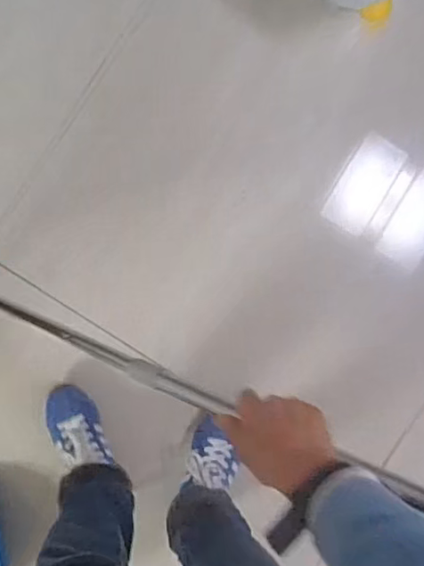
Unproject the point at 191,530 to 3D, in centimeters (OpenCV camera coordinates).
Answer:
(-3.2, 36.2, 86.2)

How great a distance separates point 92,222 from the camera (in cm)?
98.7

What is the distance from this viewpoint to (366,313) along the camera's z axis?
105.0 centimetres

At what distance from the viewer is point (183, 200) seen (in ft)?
3.22

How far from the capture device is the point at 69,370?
3.341 ft

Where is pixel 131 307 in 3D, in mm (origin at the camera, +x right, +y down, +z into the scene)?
(-140, 43, 997)

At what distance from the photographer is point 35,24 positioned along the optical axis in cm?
94.4

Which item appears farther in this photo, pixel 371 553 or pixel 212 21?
pixel 212 21

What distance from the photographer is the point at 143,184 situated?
984 millimetres

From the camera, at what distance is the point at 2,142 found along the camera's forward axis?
0.95m

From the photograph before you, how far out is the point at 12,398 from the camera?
977 millimetres

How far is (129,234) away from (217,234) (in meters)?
0.15

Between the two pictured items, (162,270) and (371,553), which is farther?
(162,270)

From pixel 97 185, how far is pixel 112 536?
0.55m

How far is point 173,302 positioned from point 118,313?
96 mm

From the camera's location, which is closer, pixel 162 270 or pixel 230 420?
pixel 230 420

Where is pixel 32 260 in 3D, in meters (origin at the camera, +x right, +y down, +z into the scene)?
(-0.308, -0.038, 0.974)

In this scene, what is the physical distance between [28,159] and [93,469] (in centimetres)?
52.3

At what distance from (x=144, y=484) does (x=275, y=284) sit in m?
0.42

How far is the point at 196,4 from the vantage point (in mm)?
944

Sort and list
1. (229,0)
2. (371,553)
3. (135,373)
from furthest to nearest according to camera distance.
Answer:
(229,0), (135,373), (371,553)

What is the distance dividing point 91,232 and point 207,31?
388 mm

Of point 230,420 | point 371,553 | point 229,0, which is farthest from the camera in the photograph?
point 229,0
